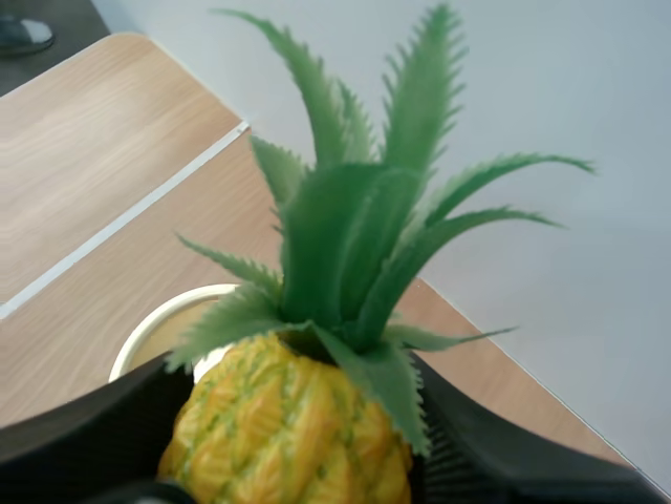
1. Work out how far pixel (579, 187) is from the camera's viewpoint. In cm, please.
20.5cm
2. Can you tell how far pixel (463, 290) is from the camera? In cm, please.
38.7cm
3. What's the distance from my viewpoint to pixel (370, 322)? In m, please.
0.092m
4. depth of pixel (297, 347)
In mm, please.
92mm
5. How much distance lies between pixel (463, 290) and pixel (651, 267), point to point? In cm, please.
18.9cm
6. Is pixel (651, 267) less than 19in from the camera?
Yes
